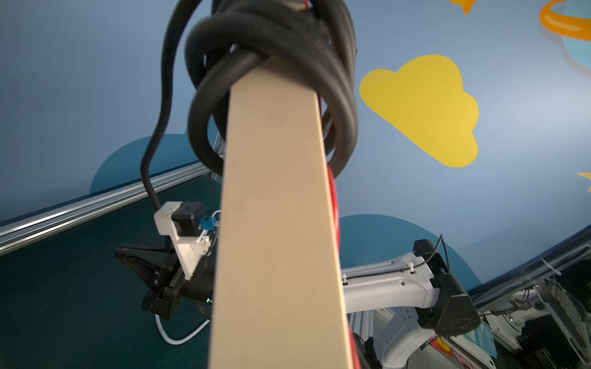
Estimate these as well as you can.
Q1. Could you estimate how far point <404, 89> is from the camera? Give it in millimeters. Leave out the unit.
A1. 545

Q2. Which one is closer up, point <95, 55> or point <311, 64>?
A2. point <311, 64>

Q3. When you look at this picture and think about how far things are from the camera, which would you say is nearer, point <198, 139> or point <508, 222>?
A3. point <198, 139>

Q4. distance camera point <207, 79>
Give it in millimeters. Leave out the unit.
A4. 64

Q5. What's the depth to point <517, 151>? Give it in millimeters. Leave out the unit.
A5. 517

